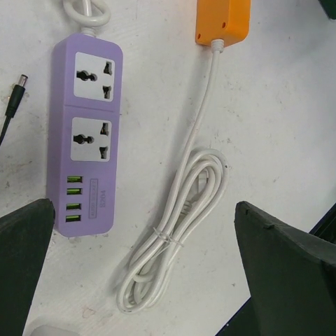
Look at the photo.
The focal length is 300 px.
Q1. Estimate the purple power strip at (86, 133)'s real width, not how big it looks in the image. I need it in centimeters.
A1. Roughly 5.5 cm.

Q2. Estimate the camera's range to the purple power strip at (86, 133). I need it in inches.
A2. It's 9.4 in away.

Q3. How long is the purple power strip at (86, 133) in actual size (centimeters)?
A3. Around 15.7 cm, longest side.

